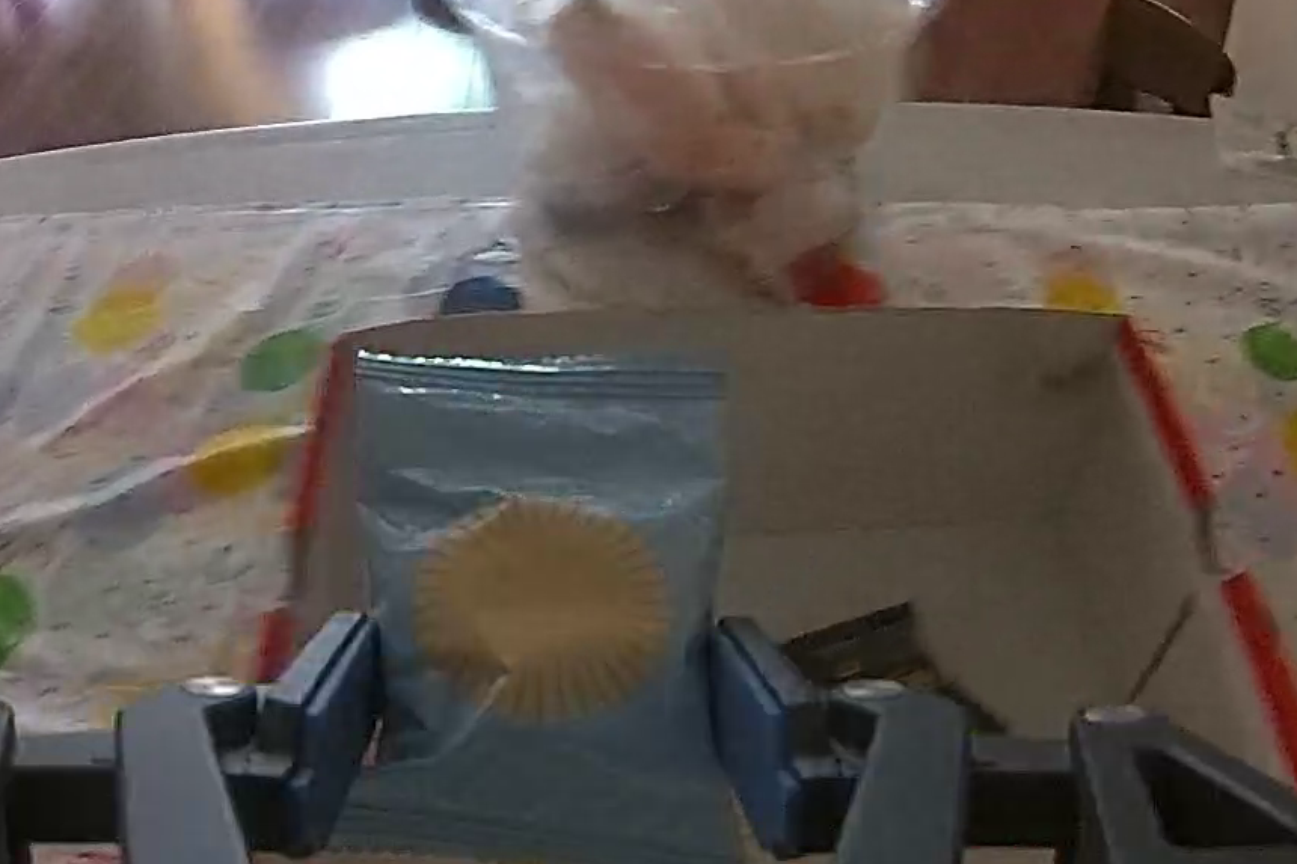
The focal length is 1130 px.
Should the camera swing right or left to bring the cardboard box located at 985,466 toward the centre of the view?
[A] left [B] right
[B]
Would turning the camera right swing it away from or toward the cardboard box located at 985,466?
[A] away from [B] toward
[B]
